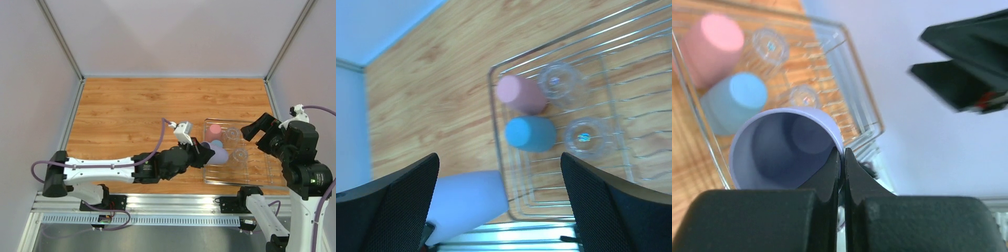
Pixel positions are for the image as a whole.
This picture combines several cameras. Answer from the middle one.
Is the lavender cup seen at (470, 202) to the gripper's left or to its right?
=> left
